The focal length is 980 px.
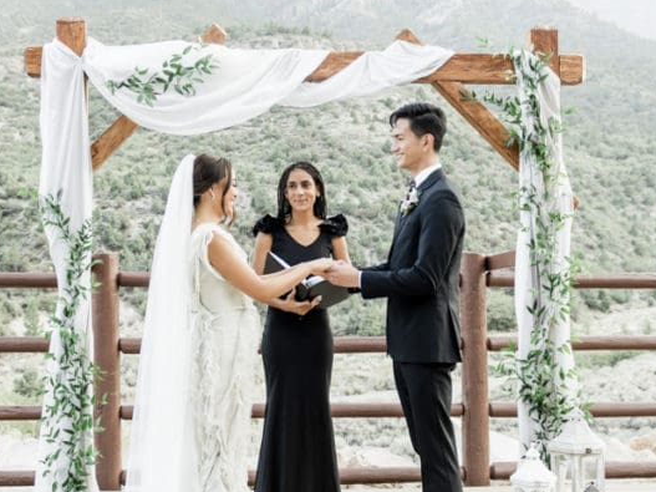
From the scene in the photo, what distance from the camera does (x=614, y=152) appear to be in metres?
27.2

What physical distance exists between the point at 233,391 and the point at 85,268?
1.42m

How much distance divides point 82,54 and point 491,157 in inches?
742

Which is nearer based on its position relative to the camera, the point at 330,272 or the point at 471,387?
the point at 330,272

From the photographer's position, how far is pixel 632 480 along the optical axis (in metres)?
6.41

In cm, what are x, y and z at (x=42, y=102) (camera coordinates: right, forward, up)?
(-151, 514, 76)

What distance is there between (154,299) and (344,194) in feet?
52.3

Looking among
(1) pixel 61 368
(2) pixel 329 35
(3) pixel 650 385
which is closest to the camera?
(1) pixel 61 368

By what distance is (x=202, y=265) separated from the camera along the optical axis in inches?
152

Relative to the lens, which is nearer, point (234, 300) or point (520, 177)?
point (234, 300)

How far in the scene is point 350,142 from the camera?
21.9 meters

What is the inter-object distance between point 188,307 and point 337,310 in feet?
43.2

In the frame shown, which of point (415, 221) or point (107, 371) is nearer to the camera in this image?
point (415, 221)

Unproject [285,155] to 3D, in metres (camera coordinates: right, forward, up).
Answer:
(-0.88, 20.16, 1.87)

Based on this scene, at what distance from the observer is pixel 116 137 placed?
5.12m

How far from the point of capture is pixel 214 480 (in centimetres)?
372

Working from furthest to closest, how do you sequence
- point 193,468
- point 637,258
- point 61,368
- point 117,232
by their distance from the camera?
point 637,258
point 117,232
point 61,368
point 193,468

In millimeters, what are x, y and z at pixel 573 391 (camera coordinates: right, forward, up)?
(1303, 5236, -776)

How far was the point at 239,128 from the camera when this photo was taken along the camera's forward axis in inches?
843

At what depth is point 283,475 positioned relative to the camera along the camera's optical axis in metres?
4.65

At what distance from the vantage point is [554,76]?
5.27 metres

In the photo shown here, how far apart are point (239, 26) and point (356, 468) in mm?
26152

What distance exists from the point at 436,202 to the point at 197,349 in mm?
1105
